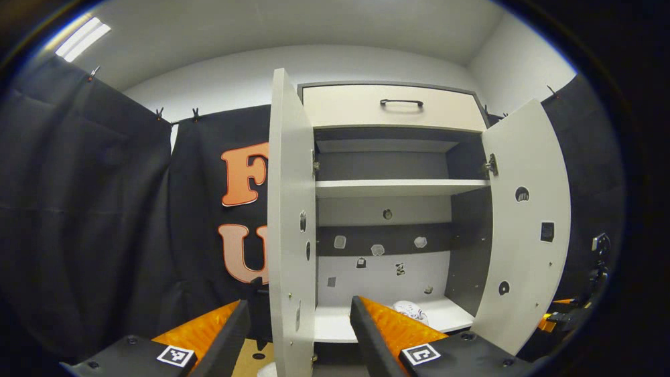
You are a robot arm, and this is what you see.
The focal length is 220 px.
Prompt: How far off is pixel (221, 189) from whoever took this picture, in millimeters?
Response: Close to 904 millimeters.

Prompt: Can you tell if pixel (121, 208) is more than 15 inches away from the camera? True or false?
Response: True

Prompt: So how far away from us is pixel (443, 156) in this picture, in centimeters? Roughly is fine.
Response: Around 80 centimeters.

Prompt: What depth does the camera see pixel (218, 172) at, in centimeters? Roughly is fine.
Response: Looks like 92 centimeters.

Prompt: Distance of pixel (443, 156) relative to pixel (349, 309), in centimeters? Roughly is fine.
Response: Roughly 76 centimeters in a straight line.

